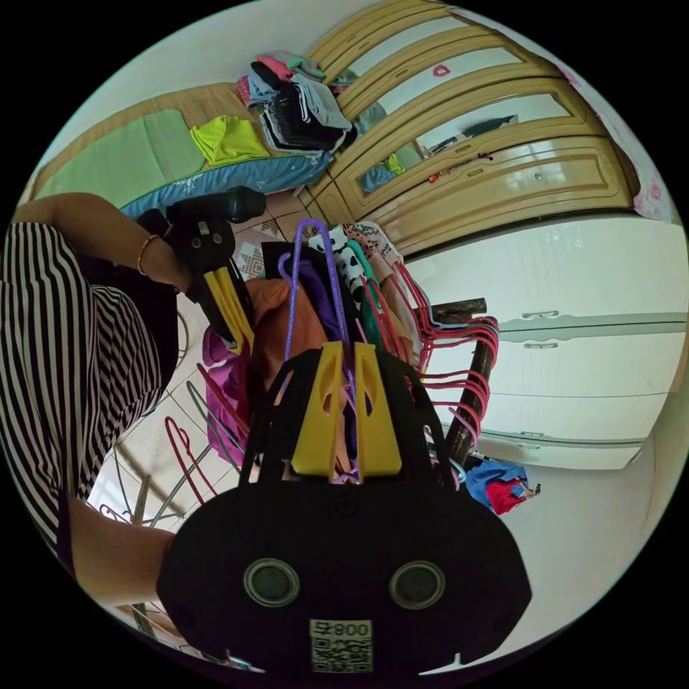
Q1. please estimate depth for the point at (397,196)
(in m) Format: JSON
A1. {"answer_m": 0.903}

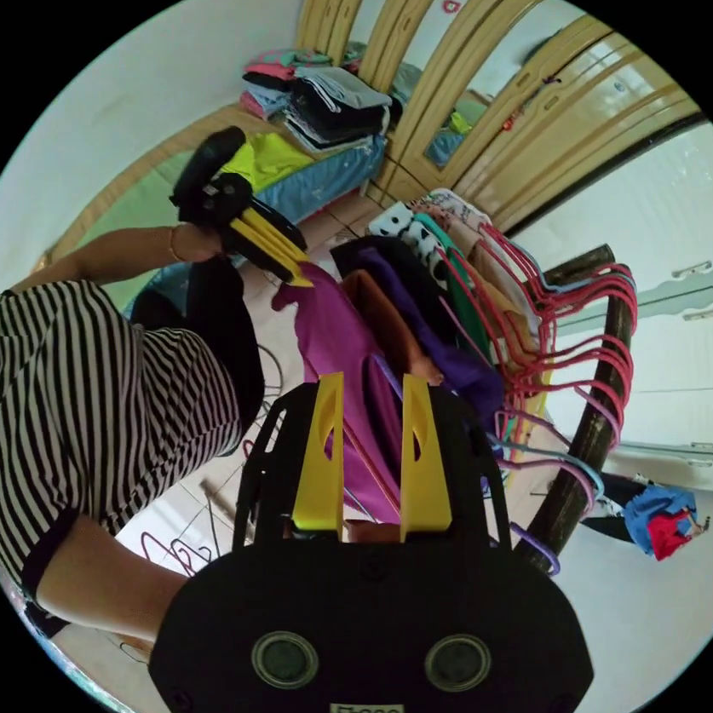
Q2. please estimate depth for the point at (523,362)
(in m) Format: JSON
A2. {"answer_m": 0.257}

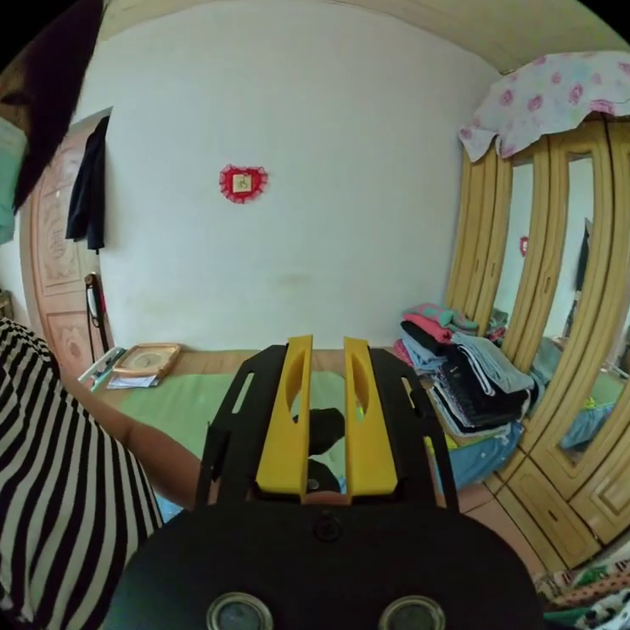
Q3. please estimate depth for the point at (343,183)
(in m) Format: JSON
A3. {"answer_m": 1.355}

